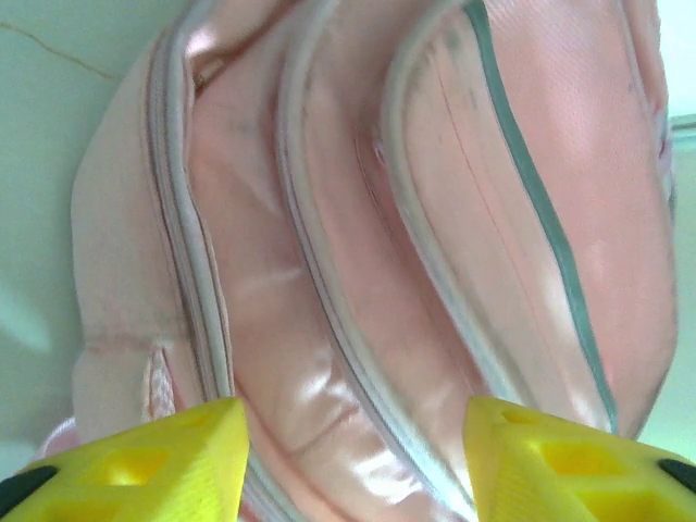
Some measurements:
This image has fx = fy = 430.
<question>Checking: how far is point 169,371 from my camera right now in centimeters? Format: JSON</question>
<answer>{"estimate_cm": 12.5}</answer>
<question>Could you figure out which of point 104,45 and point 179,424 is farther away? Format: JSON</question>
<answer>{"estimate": "point 104,45"}</answer>
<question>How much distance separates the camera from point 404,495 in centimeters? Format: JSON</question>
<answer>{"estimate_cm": 16.4}</answer>
